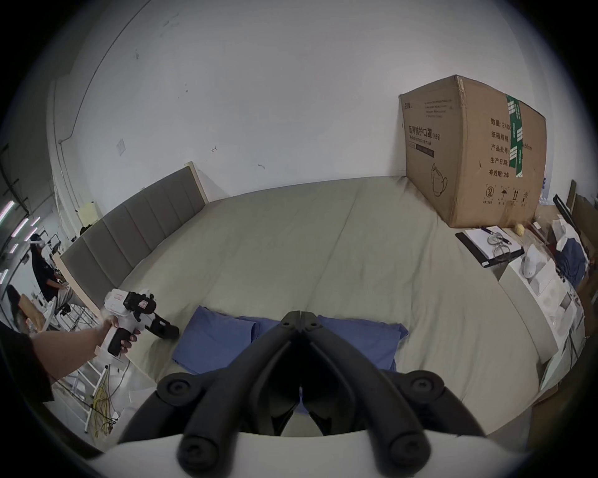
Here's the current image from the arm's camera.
how far away is the point at <288, 165> from the camera in this shot

Roughly 108.6 cm.

So how far is the point at <417, 180> from the point at <389, 142>?

Roughly 30.0 cm.

Depth reading at the point at <301, 87>?

Roughly 77.7 cm.

Along the viewing direction, how far away is the point at <304, 137>?

Roughly 96.2 cm.

Find how much deeper the point at <389, 142> is than the point at <417, 180> in this image.

Roughly 11.6 cm.

